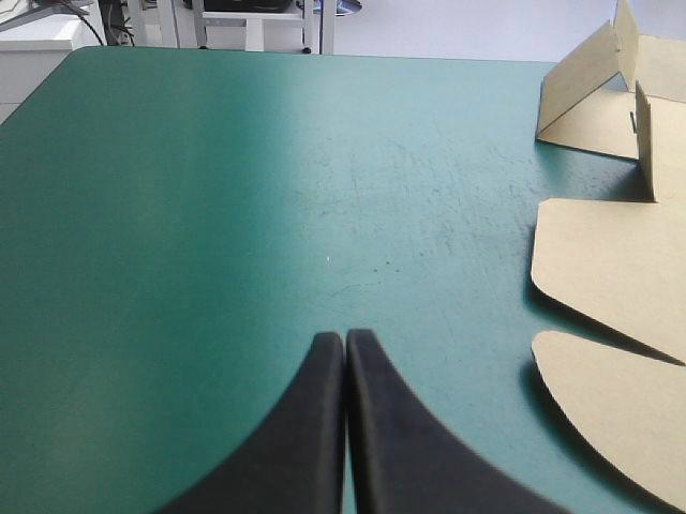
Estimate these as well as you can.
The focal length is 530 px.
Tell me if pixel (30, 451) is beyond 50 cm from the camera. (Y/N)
N
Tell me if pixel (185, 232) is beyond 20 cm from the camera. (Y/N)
Y
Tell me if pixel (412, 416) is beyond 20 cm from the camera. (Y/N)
N
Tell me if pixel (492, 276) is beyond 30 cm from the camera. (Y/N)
Y
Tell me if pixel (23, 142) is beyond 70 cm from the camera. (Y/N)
N
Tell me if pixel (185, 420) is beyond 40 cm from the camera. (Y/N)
N
